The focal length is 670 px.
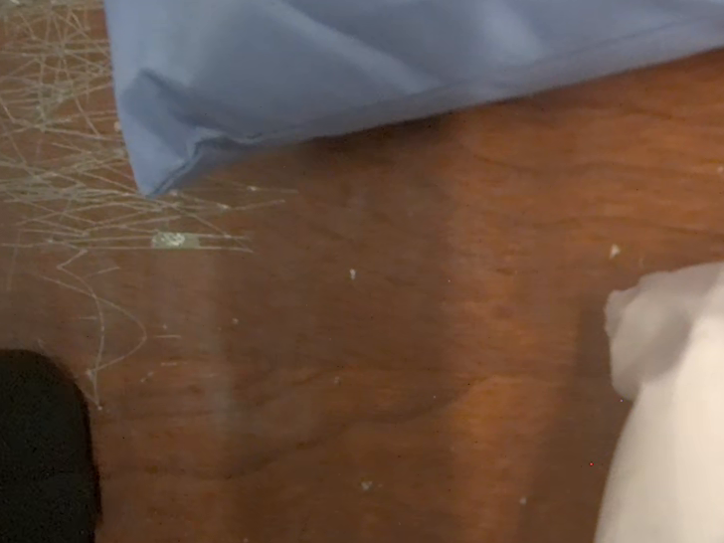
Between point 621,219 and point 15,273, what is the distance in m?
0.182

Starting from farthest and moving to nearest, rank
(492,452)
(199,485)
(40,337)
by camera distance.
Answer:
(40,337) > (199,485) > (492,452)

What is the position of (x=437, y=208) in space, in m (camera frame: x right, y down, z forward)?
(0.016, -0.011, 0.139)

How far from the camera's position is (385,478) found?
146 millimetres

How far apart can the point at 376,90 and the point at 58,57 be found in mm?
131

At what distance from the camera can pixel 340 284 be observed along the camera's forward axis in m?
0.155

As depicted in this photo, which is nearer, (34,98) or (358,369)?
(358,369)

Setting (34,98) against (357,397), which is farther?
(34,98)

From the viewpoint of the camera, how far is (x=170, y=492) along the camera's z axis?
0.629ft

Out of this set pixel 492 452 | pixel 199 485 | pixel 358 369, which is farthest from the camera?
pixel 199 485

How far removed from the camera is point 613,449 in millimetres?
113

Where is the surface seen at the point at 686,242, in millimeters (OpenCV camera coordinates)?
(55, -5, 106)

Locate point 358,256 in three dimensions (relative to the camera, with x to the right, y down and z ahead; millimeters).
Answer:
(1, -2, 152)

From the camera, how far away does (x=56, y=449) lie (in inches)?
7.81

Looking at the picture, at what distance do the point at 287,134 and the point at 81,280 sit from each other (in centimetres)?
10.1

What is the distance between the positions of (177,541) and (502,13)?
151 mm

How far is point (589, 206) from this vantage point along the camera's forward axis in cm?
11.8

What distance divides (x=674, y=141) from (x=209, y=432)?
5.11 inches

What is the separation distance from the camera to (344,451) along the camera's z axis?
0.154 meters

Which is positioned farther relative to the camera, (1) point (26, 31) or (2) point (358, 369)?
(1) point (26, 31)

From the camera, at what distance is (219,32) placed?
0.128 metres

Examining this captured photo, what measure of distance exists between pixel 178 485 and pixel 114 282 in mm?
53

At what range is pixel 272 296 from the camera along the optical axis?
0.552 ft
